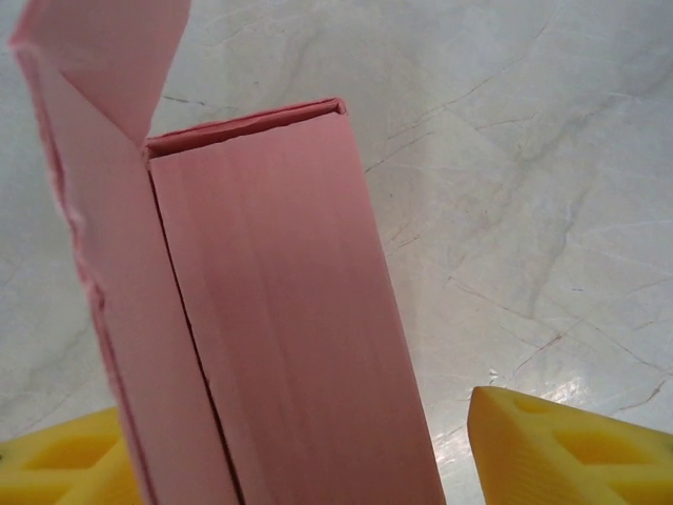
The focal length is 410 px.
Find the real distance, not the image one, between the table at <526, 158> and the spot at pixel <369, 147>. I need it in cm.
Around 7.2 centimetres, point to point.
Find the real distance, not the image one, between the paper box at <263, 316> and the spot at pixel <464, 147>. I need it in cm.
Around 14.3 centimetres, point to point.
Find the real distance, not the image one, between the spot at pixel <208, 361> and the spot at pixel <305, 485>. I need it in cm.
Around 2.9 centimetres, point to point.
Find the real distance, not the image one, between the spot at pixel <441, 322> and the spot at pixel <265, 432>. I need it in cm.
Around 12.6 centimetres, point to point.
Give me the range from the camera to the table at <526, 158>. I need it in cm.
It's roughly 18.6 centimetres from the lens.
the camera and the paper box at <263, 316> more than 10 centimetres apart? Reply YES or NO.
NO
Please tell me the depth of the spot at pixel <464, 147> as seen from the camera. I need it in cm.
Somewhere near 18.4 centimetres.
